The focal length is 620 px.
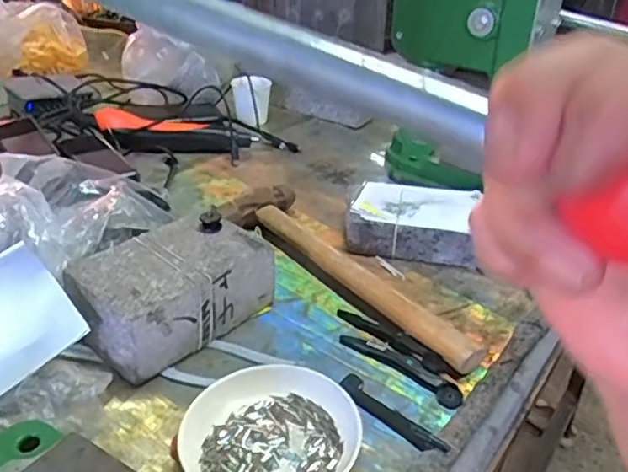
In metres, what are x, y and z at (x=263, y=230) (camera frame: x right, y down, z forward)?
(-0.052, -0.006, 0.647)

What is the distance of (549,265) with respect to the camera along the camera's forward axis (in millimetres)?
152

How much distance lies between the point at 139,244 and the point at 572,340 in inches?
16.24

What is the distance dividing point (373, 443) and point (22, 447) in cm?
22.9

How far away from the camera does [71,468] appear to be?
1.131ft

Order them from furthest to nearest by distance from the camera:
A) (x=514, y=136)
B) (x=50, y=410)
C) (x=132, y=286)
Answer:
1. (x=132, y=286)
2. (x=50, y=410)
3. (x=514, y=136)

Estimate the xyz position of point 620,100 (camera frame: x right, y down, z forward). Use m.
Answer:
(0.061, -0.027, 0.124)

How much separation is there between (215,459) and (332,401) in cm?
9.0

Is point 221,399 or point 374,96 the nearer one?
point 374,96

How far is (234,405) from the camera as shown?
1.477 feet

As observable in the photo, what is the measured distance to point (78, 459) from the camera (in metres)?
0.350

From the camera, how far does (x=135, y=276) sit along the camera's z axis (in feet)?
1.583

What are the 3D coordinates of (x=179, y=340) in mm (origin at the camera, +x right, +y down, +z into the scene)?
(-104, 81, 480)

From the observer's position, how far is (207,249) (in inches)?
20.47

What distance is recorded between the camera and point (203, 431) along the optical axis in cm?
42.9

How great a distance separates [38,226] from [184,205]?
0.818 feet

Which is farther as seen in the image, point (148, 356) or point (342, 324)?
point (342, 324)

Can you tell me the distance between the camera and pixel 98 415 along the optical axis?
1.412ft

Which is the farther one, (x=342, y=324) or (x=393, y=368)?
(x=342, y=324)

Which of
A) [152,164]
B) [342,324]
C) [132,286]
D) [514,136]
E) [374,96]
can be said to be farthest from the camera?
[152,164]

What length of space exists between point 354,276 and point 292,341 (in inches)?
3.49

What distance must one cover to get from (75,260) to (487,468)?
0.349 meters

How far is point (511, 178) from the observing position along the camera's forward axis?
0.138 metres
